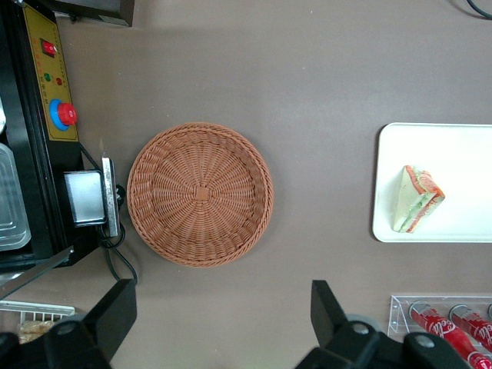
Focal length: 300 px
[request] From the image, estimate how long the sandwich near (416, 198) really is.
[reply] I'd guess 128 millimetres.
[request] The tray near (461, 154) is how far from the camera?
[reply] Roughly 655 millimetres from the viewpoint.
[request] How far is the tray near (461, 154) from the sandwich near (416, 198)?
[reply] About 190 millimetres, straight-line.
